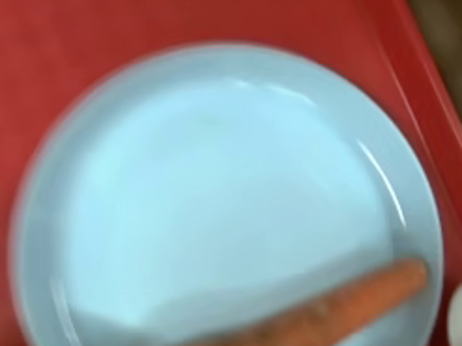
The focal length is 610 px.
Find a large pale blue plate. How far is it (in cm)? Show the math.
Pixel: (225, 184)
Edges: (12, 257), (440, 257)
Apparent span = 440 − 12 = 428 px
Actual span ≈ 18.7 cm
Depth = focal length × actual span ÷ apparent span = 610 × 18.7 ÷ 428 = 26.7 cm
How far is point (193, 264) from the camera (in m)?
0.279
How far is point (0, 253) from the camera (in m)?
0.267
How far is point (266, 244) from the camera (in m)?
0.285
